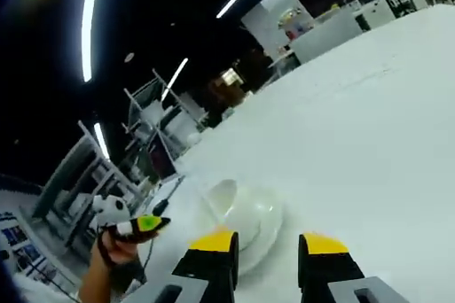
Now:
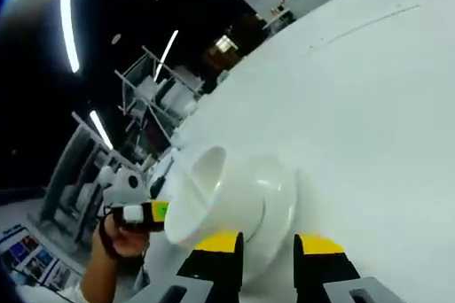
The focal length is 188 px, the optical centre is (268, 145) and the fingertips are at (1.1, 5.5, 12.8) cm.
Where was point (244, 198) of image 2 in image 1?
[242, 218]
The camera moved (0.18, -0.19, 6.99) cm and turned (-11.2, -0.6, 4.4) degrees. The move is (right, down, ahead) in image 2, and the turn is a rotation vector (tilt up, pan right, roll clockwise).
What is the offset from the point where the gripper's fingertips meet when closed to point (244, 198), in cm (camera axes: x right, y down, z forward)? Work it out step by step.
In image 1: (242, 218)
Lens distortion: too large to triangulate
Depth ~ 13.8 cm
Right of the camera = (x - centre x) * depth / focal length = (244 - 268) * 13.8 / 188 = -1.8 cm
Down from the camera = (y - centre y) * depth / focal length = (198 - 145) * 13.8 / 188 = 3.9 cm
Offset = (right, down, depth) - fingertips = (-1.8, 3.9, 13.8) - (1.1, 5.5, 12.8) = (-2.9, -1.6, 1.0) cm
If I closed now, would that point be between the fingertips? maybe
